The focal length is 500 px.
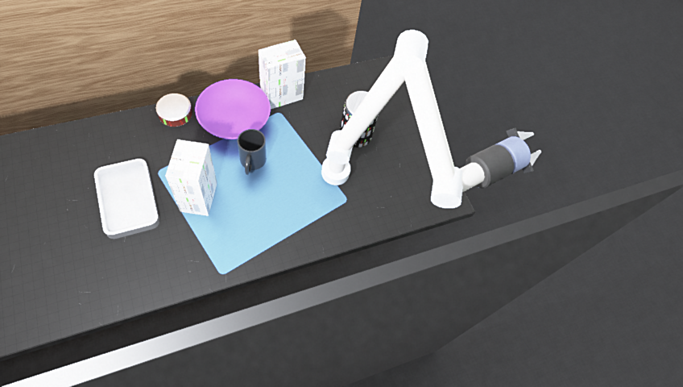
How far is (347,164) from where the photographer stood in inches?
48.34

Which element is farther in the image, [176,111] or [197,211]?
[176,111]

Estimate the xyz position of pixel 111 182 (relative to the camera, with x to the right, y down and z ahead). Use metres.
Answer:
(-0.544, -0.026, 1.172)

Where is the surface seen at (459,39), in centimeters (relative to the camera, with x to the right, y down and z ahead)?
(60.8, -79.0, 255.0)

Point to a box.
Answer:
(192, 177)

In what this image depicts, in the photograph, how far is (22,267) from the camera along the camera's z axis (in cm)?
106.1

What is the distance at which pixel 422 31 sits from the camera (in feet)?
8.360

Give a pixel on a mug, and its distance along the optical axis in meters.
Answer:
(251, 143), 1.240 meters

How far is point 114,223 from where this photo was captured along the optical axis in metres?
1.126

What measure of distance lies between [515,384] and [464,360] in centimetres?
19.8

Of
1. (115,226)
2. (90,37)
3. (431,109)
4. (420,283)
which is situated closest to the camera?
(420,283)

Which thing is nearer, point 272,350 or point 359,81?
point 272,350

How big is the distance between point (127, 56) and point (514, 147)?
1160 millimetres

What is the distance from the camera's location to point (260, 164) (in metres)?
1.223

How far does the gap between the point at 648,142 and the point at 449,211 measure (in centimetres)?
167.3

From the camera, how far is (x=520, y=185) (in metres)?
2.175

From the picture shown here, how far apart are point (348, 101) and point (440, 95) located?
127.3 cm

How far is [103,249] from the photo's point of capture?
1098 mm

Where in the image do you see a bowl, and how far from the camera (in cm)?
(232, 108), 130.5 cm

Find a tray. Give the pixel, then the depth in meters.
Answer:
(126, 198), 1.157 meters

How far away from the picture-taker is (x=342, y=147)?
110.8 cm
